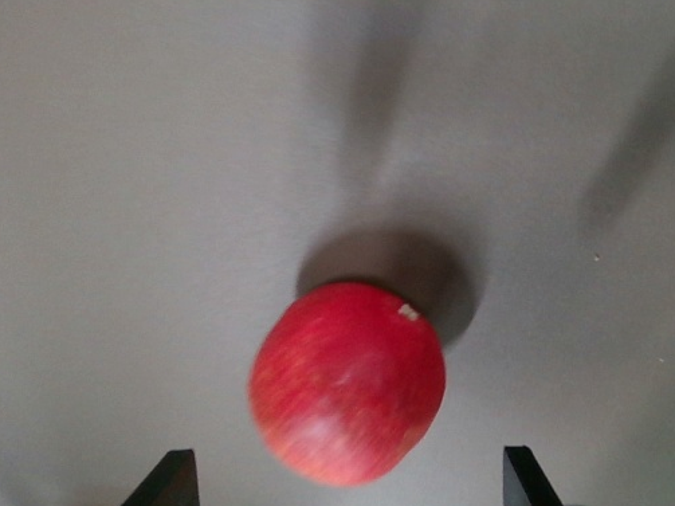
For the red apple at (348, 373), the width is 2.7 in.
